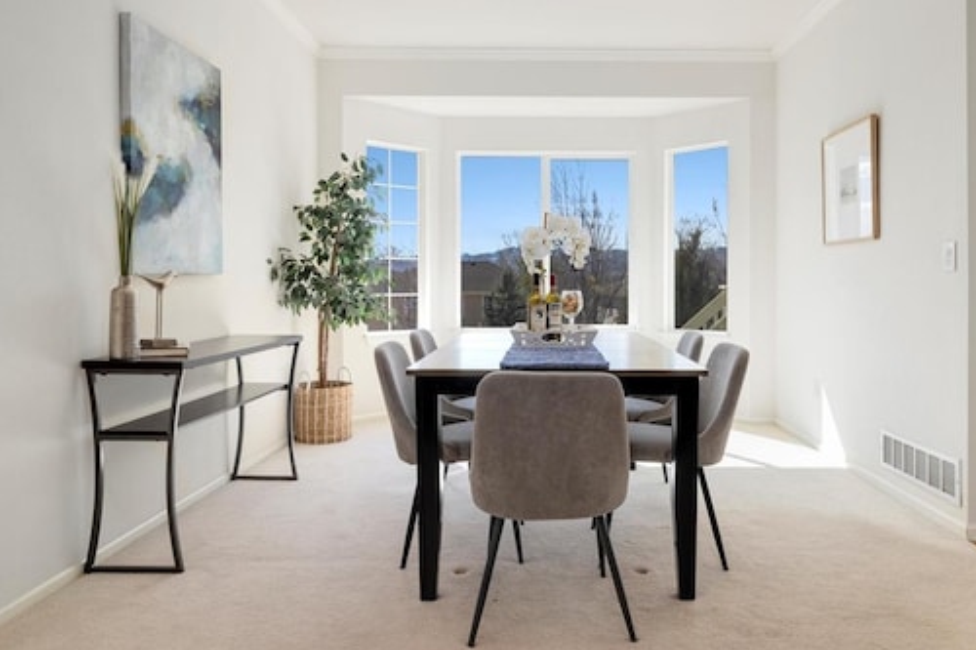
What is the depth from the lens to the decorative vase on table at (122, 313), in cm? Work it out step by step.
Opposite edges: (123, 277), (123, 359)
True size across the view ≈ 29.7 cm
Size in pixels = 359 - 277 = 82 px
Focal length ≈ 700 px
Depth = focal length * true size / size in pixels = 700 * 29.7 / 82 = 253.5 cm
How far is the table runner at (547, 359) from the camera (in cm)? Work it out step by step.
Opposite edges: (500, 360), (607, 361)
True size across the view ≈ 38.3 cm
Size in pixels = sqrt((607 - 500)^2 + (361 - 360)^2) = 107 px
Depth = focal length * true size / size in pixels = 700 * 38.3 / 107 = 250.6 cm
